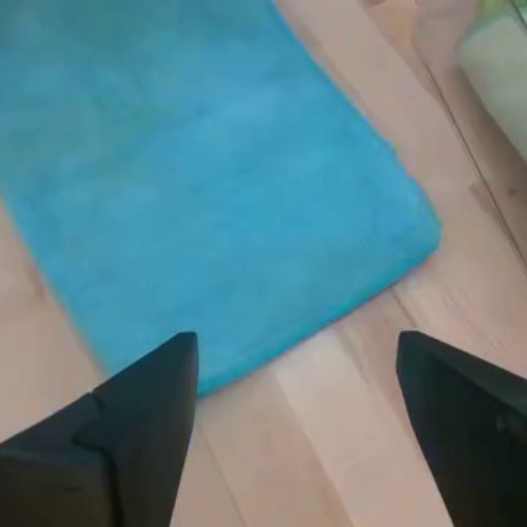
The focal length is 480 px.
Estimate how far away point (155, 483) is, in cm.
7.5
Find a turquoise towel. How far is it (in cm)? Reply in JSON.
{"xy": [217, 204], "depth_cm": 27.1}
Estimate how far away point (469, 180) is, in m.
0.286
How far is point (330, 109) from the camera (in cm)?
29.5
